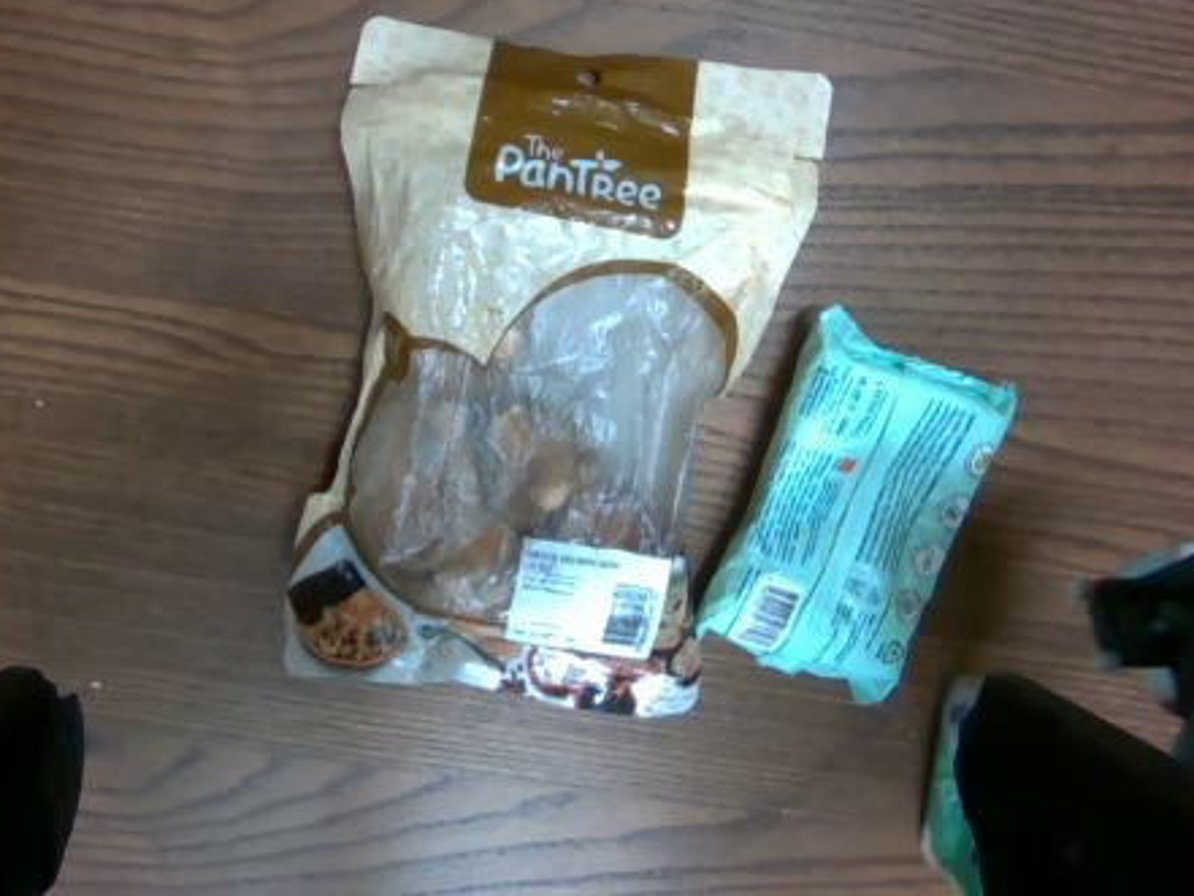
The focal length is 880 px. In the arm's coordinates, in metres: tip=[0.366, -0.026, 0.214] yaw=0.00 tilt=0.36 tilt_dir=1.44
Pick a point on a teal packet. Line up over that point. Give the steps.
Teal packet: pixel (894, 423)
Going straight down, the gripper lands at: (460, 452)
Offset right in the picture ≈ 0.144 m
Offset up in the picture ≈ 0.011 m
Picture right, in the arm's axes = (cos(yaw), sin(yaw)) = (cos(0.00), sin(0.00)) = (1.000, 0.000)
Picture up, in the arm's axes = (-sin(yaw), cos(yaw)) = (0.000, 1.000)
Move = offset right × picture right + offset up × picture up = 0.144 × (1.000, 0.000) + 0.011 × (0.000, 1.000) = (0.144, 0.011) m
Goal = tip + move = (0.366, -0.026) + (0.144, 0.011) = (0.510, -0.015) m
Length of the move = √(0.144² + 0.011²) = 0.144 m
Already lined up (within 0.02 m)? 0.144 ≥ 0.02, so no
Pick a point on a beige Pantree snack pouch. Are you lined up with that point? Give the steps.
Beige Pantree snack pouch: pixel (586, 188)
Going straight down, the gripper lands at: (460, 452)
Offset right in the picture ≈ 0.039 m
Offset up in the picture ≈ 0.086 m
Picture right, in the arm's axes = (cos(yaw), sin(yaw)) = (cos(0.00), sin(0.00)) = (1.000, 0.000)
Picture up, in the arm's axes = (-sin(yaw), cos(yaw)) = (0.000, 1.000)
Move = offset right × picture right + offset up × picture up = 0.039 × (1.000, 0.000) + 0.086 × (0.000, 1.000) = (0.039, 0.086) m
Goal = tip + move = (0.366, -0.026) + (0.039, 0.086) = (0.405, 0.060) m
Length of the move = √(0.039² + 0.086²) = 0.094 m
Lined up (within 0.02 m)? 0.094 ≥ 0.02, so no
